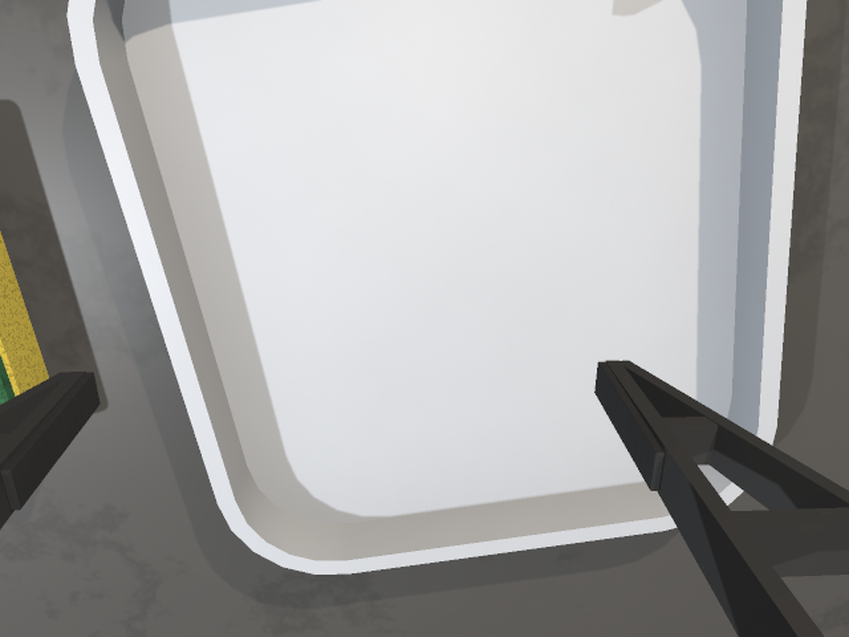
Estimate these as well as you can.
The range from the camera to the tray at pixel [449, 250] is 0.250 meters.
The sideways and vertical offset from the gripper's axis to the spot at pixel [82, 43] is 0.080 meters to the left and 0.050 meters up.
To bring the tool in line with the spot at pixel [193, 297], nudge it left.
To bring the tool in line with the tray, nudge it right.
The spot at pixel [193, 297] lies at roughly 0.249 meters from the camera.
Distance from the claw tips to the spot at pixel [641, 320] is estimated at 0.176 meters.
